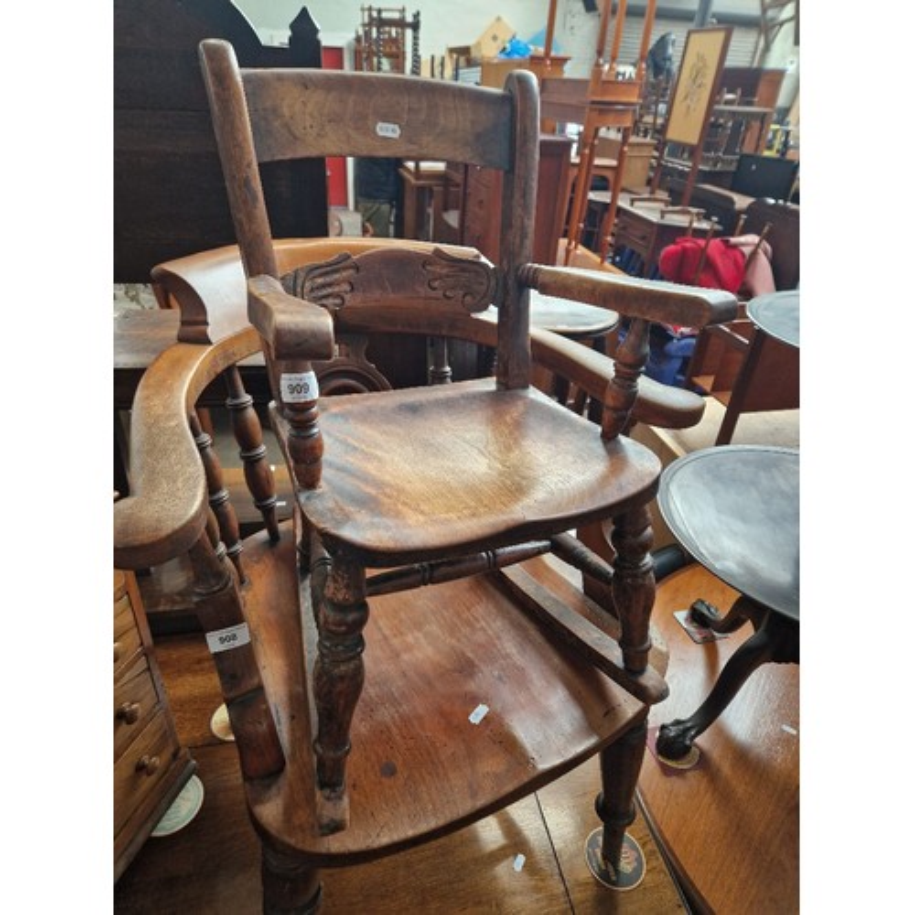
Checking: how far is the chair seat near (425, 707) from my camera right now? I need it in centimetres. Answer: About 85 cm.
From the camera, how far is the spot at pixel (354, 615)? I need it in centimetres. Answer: About 70 cm.
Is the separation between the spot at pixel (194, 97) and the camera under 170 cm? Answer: Yes.
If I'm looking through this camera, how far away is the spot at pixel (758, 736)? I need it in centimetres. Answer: About 120 cm.
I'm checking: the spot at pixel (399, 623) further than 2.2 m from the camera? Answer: No.
